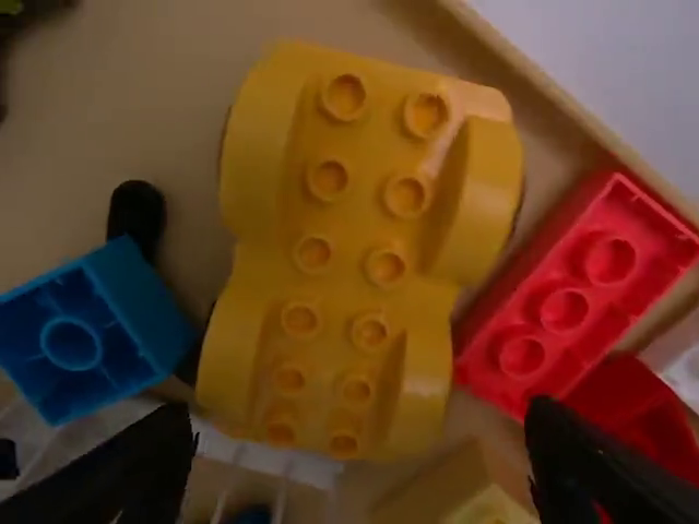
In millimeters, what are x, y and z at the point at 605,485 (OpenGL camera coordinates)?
(38, -34, -66)

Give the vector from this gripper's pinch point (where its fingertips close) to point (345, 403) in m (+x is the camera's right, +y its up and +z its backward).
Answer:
(-0.004, 0.001, -0.008)

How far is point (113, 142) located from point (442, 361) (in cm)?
9.6

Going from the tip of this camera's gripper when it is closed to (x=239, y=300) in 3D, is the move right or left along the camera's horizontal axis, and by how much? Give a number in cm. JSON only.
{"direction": "left", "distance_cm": 2.7}

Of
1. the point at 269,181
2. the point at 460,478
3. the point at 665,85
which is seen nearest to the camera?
the point at 269,181

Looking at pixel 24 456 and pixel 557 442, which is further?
pixel 24 456

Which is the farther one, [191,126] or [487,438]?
[487,438]

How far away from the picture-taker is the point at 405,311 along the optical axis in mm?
97

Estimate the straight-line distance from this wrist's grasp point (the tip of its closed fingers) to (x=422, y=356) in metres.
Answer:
0.020

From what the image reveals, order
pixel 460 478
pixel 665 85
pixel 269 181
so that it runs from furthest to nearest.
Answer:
pixel 460 478 > pixel 665 85 > pixel 269 181

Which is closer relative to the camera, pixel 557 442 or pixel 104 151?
pixel 557 442

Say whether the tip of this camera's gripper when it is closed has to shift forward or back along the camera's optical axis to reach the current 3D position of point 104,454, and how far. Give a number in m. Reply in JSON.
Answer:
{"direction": "back", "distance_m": 0.027}

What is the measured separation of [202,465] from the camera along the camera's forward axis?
5.52 inches

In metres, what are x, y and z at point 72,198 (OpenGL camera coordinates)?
(-0.074, 0.018, -0.109)

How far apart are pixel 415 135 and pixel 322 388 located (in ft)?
0.200

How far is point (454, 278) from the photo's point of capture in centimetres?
9.1

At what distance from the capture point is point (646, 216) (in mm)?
102

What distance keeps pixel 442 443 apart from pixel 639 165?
0.319 feet

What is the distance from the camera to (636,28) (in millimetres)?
98

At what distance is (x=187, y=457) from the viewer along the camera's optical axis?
9.2 cm

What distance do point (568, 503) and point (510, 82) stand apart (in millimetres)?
90

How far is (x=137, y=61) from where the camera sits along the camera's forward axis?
98 mm

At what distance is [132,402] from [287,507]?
65 millimetres

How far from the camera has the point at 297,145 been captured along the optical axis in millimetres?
82

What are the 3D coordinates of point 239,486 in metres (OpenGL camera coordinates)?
(-0.040, -0.075, -0.144)

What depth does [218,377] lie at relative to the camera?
92 mm

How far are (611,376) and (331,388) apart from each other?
0.078m
